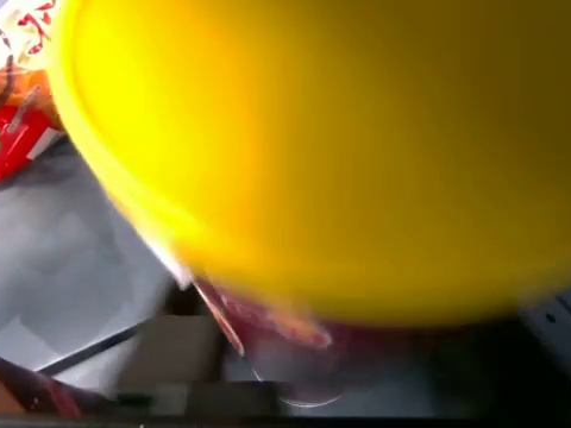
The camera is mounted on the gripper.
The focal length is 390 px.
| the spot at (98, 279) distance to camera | 25 cm |
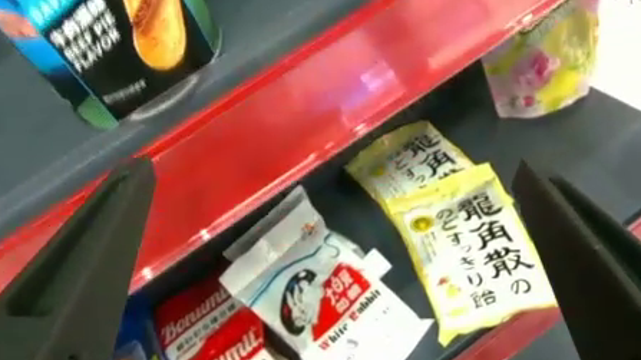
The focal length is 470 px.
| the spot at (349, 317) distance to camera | 51 cm |
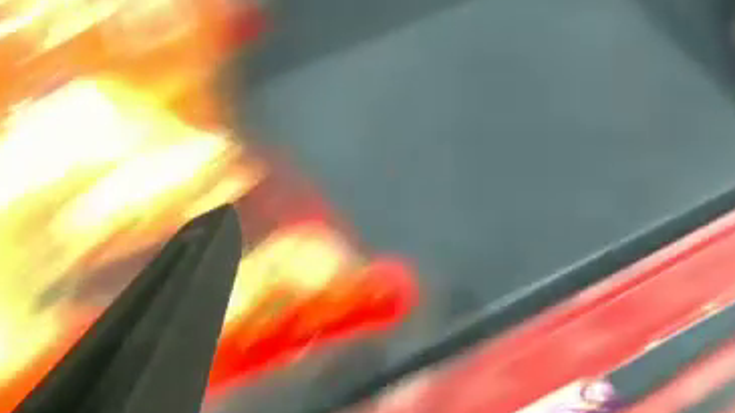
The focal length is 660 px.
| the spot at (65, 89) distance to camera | 19 cm |
